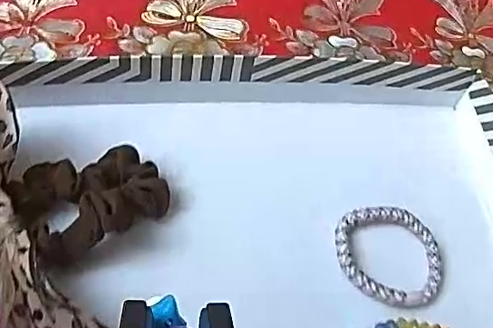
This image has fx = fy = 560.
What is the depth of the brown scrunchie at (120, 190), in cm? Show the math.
True size ≈ 6.8 cm
Edge pixels: (28, 227), (154, 164)
Size in pixels = sqrt((154 - 28)^2 + (227 - 164)^2) = 141 px
Distance from the camera = focal length * true size / size in pixels = 560 * 6.8 / 141 = 27.0 cm
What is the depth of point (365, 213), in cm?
28.1
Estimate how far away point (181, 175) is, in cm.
29.3
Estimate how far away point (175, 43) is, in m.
0.347
